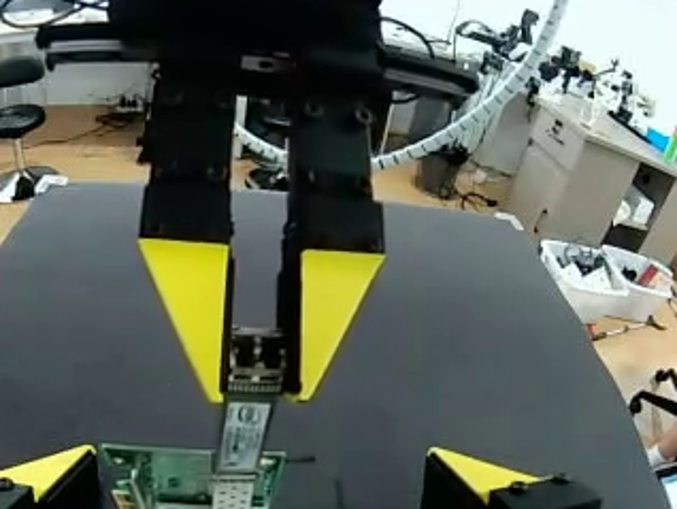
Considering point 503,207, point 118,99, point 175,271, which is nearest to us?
point 175,271

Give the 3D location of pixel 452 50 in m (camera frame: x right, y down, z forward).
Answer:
(0.673, -1.139, 2.280)

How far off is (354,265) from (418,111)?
2976 mm

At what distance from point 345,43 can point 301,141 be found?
0.038 metres

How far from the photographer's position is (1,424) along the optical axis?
0.801ft

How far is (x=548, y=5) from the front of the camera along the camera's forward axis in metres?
2.519

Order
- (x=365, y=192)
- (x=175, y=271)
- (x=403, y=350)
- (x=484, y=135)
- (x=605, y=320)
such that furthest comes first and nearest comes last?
(x=484, y=135) → (x=605, y=320) → (x=403, y=350) → (x=365, y=192) → (x=175, y=271)

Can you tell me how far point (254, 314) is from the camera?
0.402 metres

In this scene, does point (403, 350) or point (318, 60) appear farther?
point (403, 350)

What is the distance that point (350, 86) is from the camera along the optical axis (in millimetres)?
140

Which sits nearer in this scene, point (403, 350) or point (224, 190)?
point (224, 190)

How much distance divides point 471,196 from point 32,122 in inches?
91.08

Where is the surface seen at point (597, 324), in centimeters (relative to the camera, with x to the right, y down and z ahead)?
(124.4, 29.7, 185.7)

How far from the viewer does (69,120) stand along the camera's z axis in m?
2.486

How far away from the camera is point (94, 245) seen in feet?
1.400

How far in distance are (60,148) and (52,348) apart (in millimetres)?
2396

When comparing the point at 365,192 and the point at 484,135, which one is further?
the point at 484,135

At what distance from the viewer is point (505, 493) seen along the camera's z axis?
0.076 meters

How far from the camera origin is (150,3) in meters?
0.113

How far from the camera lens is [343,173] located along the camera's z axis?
13.6cm

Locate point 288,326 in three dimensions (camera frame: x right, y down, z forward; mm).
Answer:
(-14, 20, 124)

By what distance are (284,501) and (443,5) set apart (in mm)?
2997

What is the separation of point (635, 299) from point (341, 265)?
2228 millimetres
